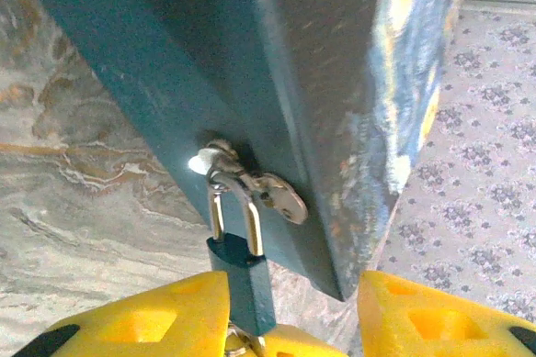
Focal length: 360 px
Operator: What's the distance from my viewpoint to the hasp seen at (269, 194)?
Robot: About 3.9 inches
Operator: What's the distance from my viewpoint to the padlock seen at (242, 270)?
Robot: About 3.9 inches
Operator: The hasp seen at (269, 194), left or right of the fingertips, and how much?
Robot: 0.2 inches to the left
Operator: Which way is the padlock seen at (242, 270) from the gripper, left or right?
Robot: Left
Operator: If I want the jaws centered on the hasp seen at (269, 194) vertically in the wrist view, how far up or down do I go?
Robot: 0.7 inches up
